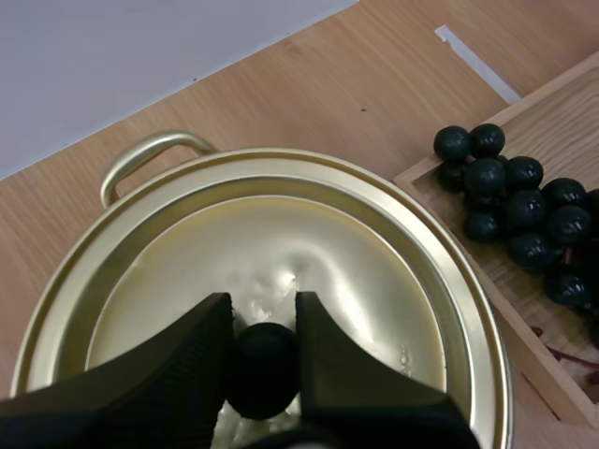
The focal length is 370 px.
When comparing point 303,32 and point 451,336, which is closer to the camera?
point 451,336

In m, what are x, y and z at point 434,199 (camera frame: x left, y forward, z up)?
(-0.081, 0.230, 0.015)

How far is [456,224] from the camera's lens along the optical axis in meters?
0.225

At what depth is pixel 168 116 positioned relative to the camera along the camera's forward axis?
25.9 centimetres

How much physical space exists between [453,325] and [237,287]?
0.087 metres

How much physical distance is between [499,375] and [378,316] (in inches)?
1.94

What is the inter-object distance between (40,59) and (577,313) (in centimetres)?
40.3

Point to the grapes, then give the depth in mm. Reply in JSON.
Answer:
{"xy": [515, 220], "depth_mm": 188}

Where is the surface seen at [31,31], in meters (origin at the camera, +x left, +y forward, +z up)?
(0.215, 0.283, 0.151)

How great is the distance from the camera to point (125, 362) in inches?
2.96

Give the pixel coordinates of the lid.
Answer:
(281, 281)

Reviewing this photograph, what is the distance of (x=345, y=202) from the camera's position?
0.156 meters

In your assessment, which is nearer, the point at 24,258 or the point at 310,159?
the point at 310,159

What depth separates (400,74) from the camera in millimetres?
275

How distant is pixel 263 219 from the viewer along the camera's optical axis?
15.4 centimetres

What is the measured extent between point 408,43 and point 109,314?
0.278 metres

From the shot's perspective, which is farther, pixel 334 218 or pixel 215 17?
pixel 215 17

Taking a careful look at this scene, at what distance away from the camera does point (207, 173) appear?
0.157 metres

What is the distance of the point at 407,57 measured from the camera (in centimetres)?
28.1
